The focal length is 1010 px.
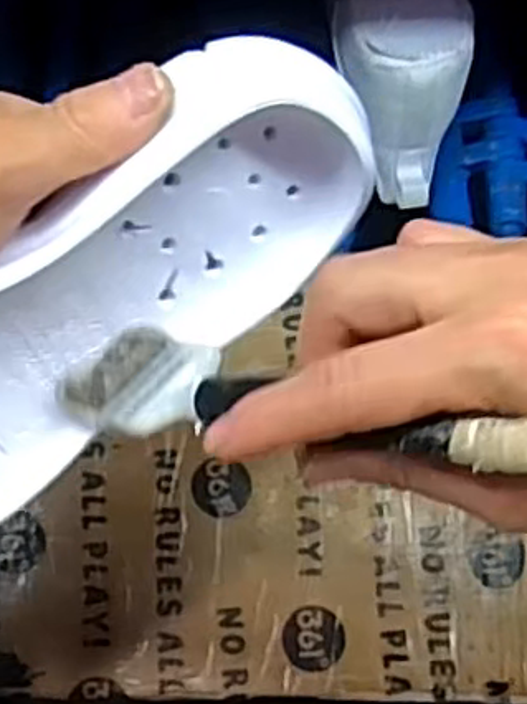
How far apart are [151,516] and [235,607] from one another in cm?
6.6

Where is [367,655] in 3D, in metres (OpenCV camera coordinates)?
(0.054, 0.158, 0.515)

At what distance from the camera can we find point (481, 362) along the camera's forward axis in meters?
0.256

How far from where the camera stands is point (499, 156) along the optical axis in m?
0.661

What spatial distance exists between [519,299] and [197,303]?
12.3 cm

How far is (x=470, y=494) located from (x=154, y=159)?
5.26 inches

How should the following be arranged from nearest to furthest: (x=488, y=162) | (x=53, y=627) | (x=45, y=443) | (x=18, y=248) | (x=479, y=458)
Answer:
1. (x=479, y=458)
2. (x=18, y=248)
3. (x=45, y=443)
4. (x=53, y=627)
5. (x=488, y=162)

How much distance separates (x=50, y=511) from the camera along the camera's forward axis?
1.742ft

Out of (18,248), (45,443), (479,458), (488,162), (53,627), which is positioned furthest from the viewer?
(488,162)

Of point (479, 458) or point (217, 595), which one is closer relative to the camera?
point (479, 458)

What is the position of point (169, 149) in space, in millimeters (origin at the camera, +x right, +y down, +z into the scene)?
(-28, -59, 305)

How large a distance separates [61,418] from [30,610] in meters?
0.215

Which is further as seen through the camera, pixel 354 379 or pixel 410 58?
pixel 410 58

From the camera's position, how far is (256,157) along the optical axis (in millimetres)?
335

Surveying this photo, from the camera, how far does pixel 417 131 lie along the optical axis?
1.930ft

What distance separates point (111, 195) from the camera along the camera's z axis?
304mm

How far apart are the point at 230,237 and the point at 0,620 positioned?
27.4 cm

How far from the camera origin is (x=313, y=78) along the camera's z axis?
12.74 inches

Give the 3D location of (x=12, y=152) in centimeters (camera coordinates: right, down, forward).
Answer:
(-6.9, -5.4, 28.0)

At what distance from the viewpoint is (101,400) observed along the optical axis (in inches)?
13.00

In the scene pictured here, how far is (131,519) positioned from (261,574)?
7.6cm

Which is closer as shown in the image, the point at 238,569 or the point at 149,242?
the point at 149,242

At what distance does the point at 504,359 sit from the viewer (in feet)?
0.835
